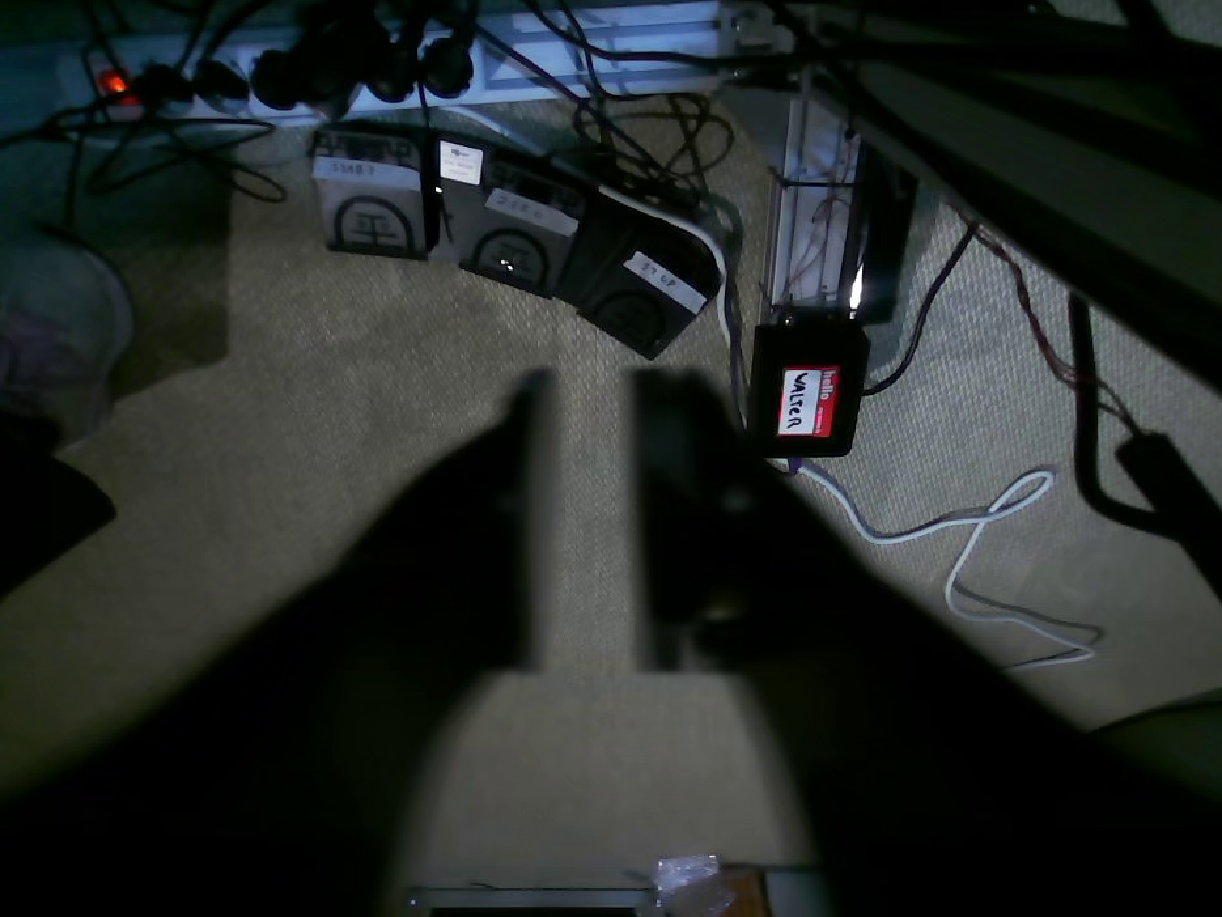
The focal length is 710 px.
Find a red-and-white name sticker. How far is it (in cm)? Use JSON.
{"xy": [806, 400], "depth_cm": 61.1}
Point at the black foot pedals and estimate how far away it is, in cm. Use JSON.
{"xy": [509, 224], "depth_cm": 55.3}
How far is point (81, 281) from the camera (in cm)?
57.4
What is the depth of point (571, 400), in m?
0.685
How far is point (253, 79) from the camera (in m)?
0.426
